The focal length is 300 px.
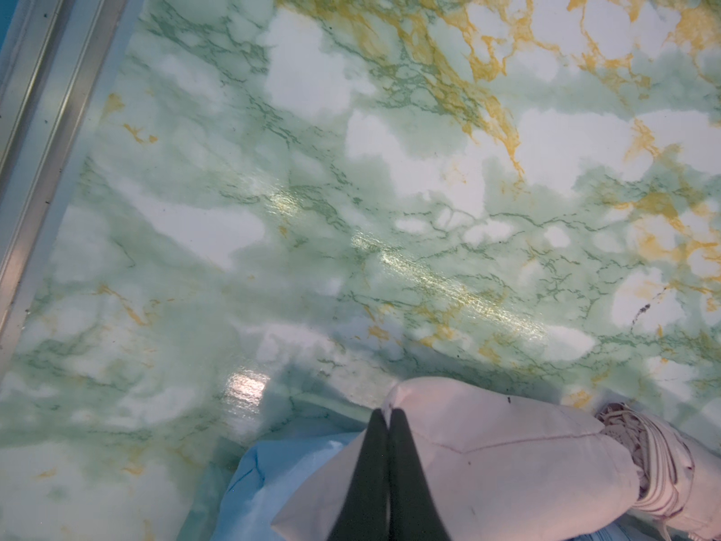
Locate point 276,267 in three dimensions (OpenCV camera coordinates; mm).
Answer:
(-43, -2, 161)

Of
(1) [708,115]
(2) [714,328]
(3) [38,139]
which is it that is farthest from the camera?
(2) [714,328]

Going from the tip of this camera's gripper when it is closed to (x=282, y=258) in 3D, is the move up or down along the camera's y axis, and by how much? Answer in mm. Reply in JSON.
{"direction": "up", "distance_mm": 52}

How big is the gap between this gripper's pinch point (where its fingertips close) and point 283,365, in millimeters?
89

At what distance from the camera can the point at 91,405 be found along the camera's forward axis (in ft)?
0.543

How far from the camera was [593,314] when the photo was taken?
18.9 cm

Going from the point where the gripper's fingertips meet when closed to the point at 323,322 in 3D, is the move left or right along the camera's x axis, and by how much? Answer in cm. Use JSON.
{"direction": "left", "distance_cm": 2.6}

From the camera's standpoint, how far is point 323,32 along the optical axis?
0.141 meters

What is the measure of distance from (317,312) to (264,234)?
0.048m

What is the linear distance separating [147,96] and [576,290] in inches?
9.93

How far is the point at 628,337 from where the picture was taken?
0.641ft

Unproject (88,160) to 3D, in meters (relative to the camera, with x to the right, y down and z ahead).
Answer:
(-0.122, -0.047, 0.143)

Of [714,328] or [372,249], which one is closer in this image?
[372,249]

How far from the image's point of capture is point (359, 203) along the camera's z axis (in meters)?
0.159

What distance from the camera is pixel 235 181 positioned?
15.1cm

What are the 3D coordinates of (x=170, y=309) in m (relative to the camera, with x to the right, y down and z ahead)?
(-0.094, 0.017, 0.160)

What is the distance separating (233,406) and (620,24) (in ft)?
0.964

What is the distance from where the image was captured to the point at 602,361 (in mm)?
197

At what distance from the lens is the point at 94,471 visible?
0.567 ft

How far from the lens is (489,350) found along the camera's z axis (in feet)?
0.607

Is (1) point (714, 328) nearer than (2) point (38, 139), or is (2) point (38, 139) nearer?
(2) point (38, 139)

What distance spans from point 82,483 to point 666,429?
13.12 inches

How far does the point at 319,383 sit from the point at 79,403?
0.384 feet

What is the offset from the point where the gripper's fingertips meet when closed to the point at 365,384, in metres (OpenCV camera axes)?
(-0.003, 0.016, 0.083)

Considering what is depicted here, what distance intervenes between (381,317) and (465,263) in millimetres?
57

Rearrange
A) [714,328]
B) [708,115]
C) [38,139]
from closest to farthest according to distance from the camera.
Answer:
[38,139] < [708,115] < [714,328]

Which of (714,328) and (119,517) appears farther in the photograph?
(714,328)
